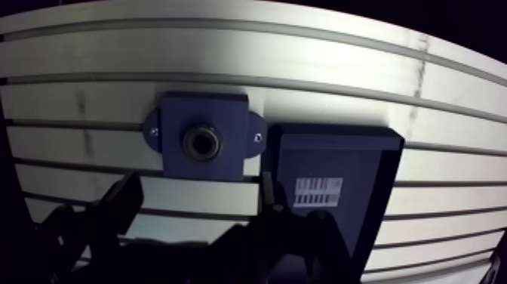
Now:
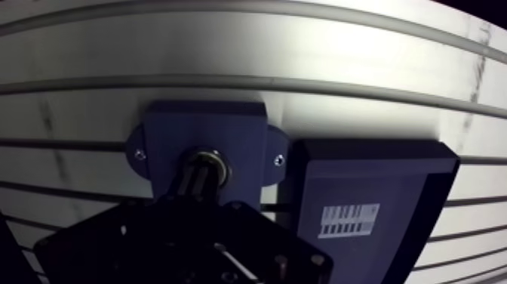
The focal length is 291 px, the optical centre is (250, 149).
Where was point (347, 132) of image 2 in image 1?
[312, 118]
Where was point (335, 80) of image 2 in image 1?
[302, 79]
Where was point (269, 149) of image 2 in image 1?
[250, 128]
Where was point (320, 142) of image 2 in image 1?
[292, 125]
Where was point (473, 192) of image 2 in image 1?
[427, 175]
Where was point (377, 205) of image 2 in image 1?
[341, 179]
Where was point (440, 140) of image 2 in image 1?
[389, 126]
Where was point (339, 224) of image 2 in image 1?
[310, 195]
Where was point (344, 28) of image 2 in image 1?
[309, 42]
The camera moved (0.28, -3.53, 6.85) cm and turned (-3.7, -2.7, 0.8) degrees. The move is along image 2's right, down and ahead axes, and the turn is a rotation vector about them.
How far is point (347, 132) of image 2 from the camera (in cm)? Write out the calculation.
In image 1: (312, 118)
Lens distortion: small
With the camera's turn undone = (312, 118) rotated by (3.7, 2.7, -0.8) degrees = (327, 97)
Disparity in y = 97 - 132 = -35 px
Pixels from centre = 97 - 149 = -52 px
Depth = (focal length * move down - pixels from centre * move ahead) / disparity = (291 * (-3.53) - (-52) * 6.85) / (-35) = (-1027.23 - (-356.2)) / (-35) = -671.03 / (-35) = 19.2 cm
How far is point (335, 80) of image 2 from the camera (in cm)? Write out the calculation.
In image 1: (302, 79)
Lens distortion: small
With the camera's turn undone = (302, 79) rotated by (3.7, 2.7, -0.8) degrees = (316, 57)
Disparity in y = 57 - 80 = -23 px
Pixels from centre = 57 - 149 = -92 px
Depth = (focal length * move down - pixels from centre * move ahead) / disparity = (291 * (-3.53) - (-92) * 6.85) / (-23) = (-1027.23 - (-630.2)) / (-23) = -397.03 / (-23) = 17.3 cm
